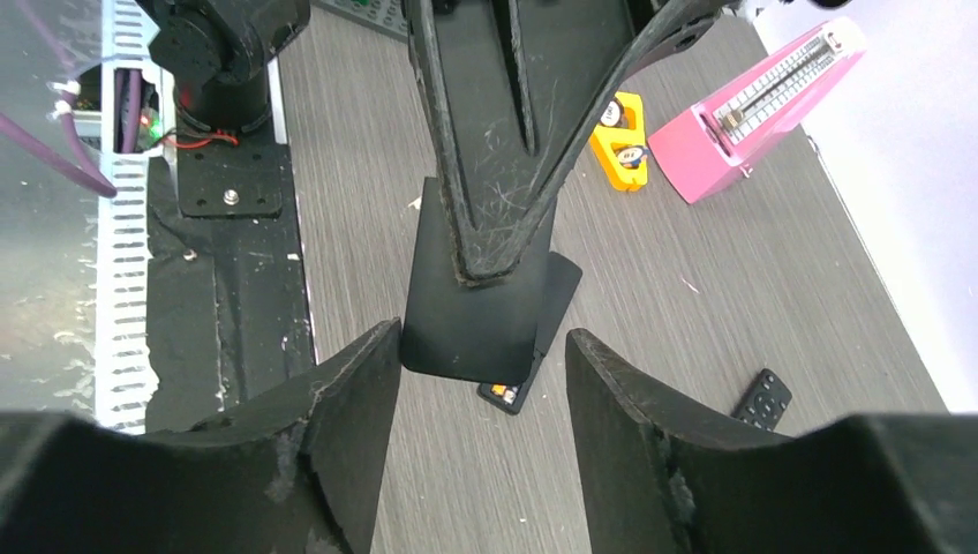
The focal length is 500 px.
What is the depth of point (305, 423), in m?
0.07
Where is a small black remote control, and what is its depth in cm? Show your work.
Location: (762, 406)
Opposite edges: (747, 390), (782, 414)
Apparent span = sqrt((782 - 747)^2 + (414 - 390)^2) = 42 px
Actual span: about 4.2 cm
Depth = focal length * actual span / apparent span = 500 * 4.2 / 42 = 50.0 cm
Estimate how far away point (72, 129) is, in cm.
35.0
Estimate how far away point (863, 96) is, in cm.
67.7
